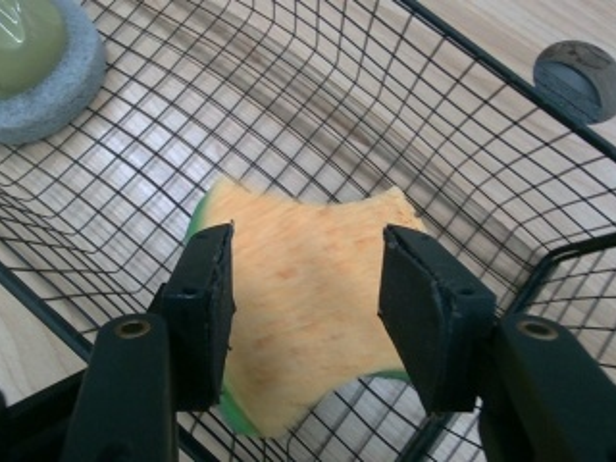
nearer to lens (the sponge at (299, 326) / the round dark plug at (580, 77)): sponge
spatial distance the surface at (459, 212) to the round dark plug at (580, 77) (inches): 4.6
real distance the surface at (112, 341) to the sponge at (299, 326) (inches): 4.1
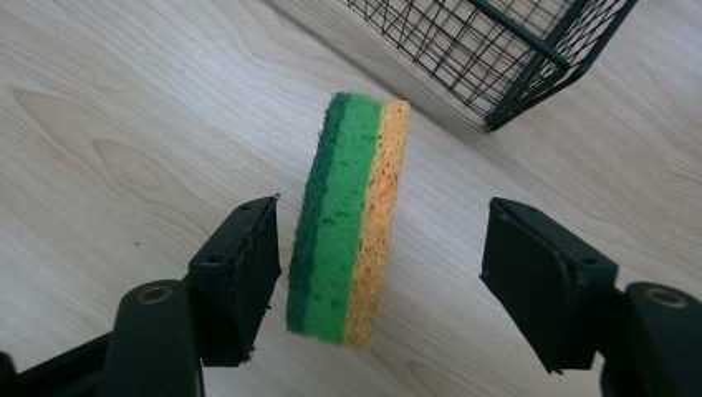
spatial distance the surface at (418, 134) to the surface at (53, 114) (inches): 8.2
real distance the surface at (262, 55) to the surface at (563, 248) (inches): 7.6
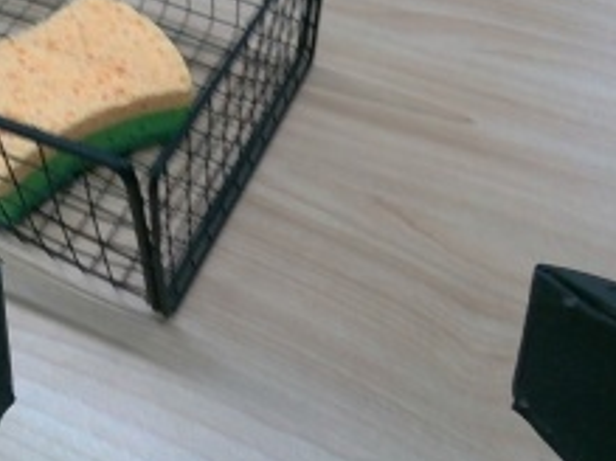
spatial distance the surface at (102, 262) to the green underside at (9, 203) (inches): 1.5
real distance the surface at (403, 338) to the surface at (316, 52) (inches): 5.7
